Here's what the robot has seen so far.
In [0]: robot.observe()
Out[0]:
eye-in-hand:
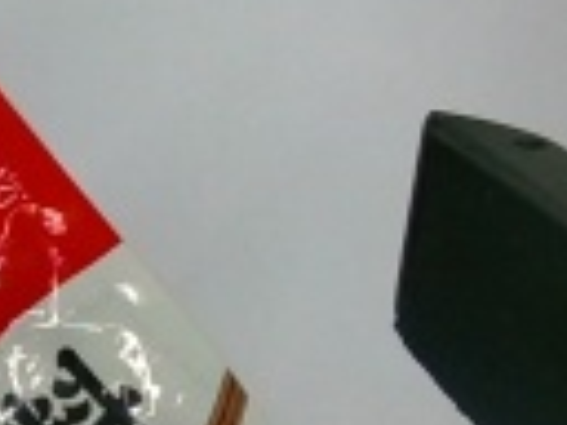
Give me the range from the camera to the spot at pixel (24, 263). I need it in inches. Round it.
8 inches.

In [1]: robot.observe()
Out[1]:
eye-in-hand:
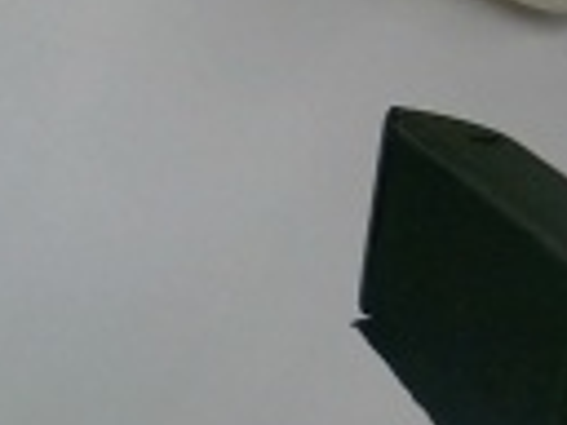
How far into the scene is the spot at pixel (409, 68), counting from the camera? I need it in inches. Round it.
Roughly 14 inches.

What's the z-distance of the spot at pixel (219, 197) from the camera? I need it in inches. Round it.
The camera is 11 inches from the spot at pixel (219, 197).

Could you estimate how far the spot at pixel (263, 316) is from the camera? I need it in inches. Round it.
The spot at pixel (263, 316) sits about 10 inches away.

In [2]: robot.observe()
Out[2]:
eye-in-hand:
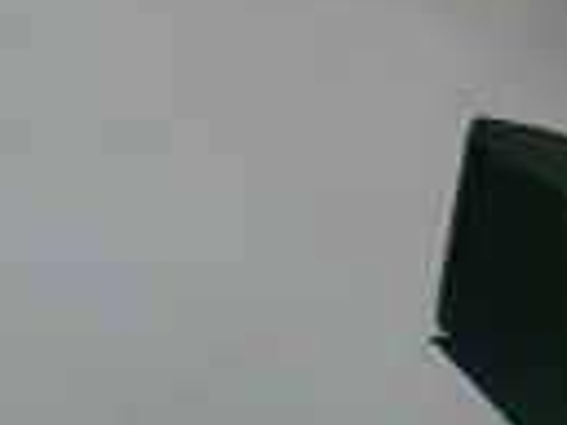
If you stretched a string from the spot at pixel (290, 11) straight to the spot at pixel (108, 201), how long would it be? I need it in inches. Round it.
roughly 5 inches

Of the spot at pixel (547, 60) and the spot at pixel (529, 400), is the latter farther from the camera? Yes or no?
no

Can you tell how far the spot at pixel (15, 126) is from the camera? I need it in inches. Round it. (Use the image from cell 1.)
It's 11 inches away.

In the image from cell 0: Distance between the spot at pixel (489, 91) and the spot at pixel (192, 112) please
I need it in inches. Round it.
Best guess: 3 inches.

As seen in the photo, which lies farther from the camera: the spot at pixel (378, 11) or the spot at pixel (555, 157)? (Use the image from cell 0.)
the spot at pixel (378, 11)

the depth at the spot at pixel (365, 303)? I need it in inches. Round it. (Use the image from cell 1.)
5 inches from the camera.

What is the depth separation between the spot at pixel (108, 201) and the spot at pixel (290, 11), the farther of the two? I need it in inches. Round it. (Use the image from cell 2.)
Just about 3 inches.

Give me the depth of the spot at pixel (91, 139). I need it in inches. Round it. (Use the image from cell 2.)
10 inches.

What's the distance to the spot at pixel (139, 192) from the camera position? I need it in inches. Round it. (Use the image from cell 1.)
The spot at pixel (139, 192) sits about 11 inches away.

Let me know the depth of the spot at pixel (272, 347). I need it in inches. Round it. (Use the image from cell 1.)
About 10 inches from the camera.

